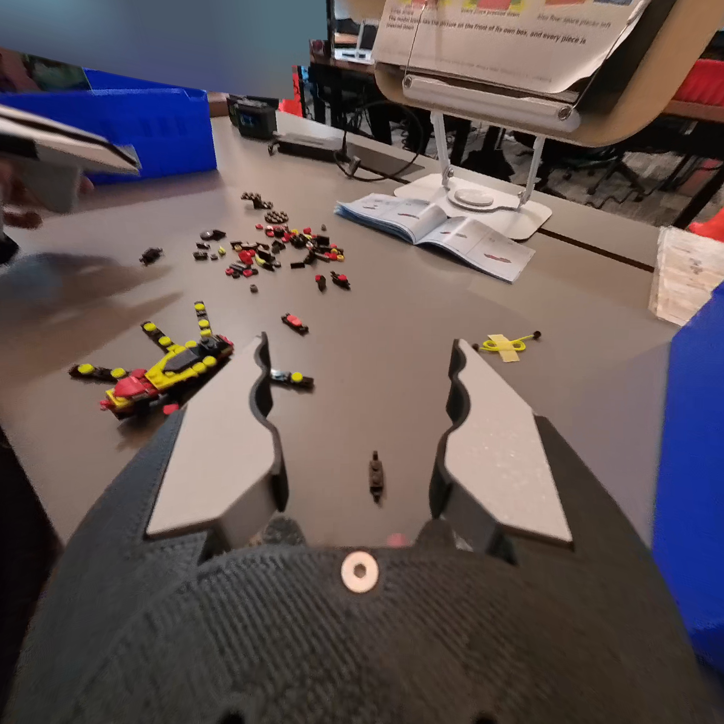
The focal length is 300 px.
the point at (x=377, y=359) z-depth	0.259 m.
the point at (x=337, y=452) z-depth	0.201 m.
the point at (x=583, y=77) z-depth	0.294 m.
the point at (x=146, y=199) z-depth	0.426 m.
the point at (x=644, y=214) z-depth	2.443 m.
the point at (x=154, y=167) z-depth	0.468 m.
